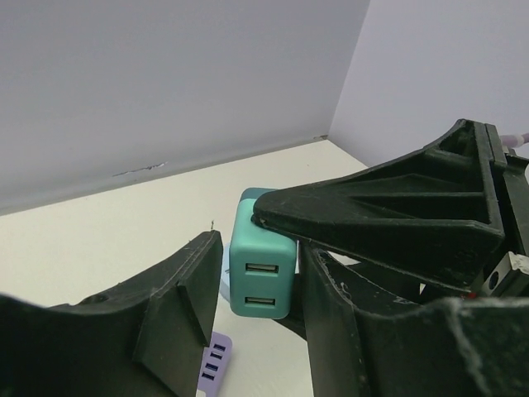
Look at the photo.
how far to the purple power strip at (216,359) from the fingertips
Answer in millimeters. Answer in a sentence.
It's 240 mm.

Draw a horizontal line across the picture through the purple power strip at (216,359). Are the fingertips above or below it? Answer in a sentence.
The fingertips appear above the purple power strip at (216,359) in the picture.

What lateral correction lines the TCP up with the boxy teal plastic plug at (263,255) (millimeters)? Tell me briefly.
Something like 3 mm right.

